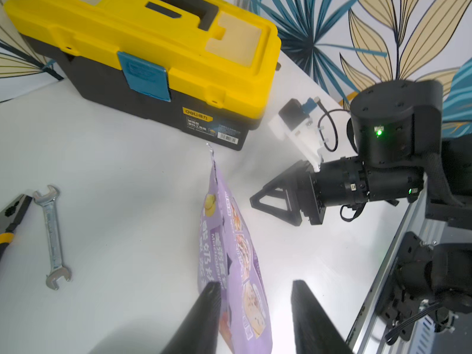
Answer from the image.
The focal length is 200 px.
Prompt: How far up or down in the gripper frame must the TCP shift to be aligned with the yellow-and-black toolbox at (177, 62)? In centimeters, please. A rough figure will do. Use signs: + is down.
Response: -10

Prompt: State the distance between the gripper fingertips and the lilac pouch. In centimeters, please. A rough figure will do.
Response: 8

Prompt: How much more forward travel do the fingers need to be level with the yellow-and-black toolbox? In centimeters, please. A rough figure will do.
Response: 24

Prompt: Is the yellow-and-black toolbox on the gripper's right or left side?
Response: left

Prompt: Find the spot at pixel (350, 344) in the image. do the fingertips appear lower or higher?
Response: higher

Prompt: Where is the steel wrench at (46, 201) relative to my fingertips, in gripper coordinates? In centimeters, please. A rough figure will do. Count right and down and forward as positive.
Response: [-33, 9, 20]

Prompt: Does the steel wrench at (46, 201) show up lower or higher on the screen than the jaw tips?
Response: higher

